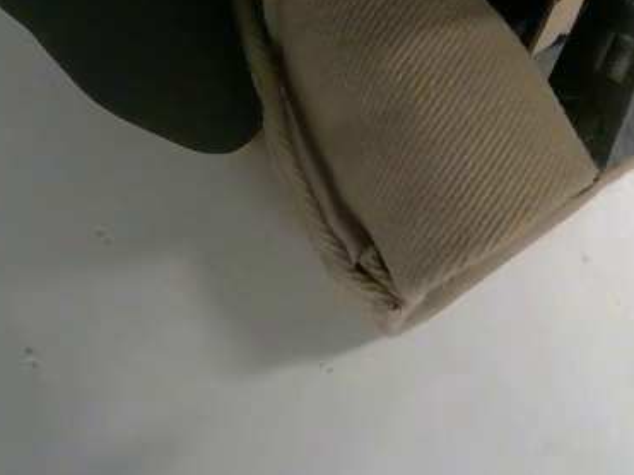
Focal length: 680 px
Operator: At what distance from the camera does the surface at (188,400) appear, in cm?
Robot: roughly 11.8 cm
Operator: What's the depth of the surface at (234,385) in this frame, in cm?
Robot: roughly 12.2 cm
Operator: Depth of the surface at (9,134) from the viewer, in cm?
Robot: roughly 11.3 cm
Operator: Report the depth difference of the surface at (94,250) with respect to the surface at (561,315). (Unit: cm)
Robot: roughly -4.9 cm
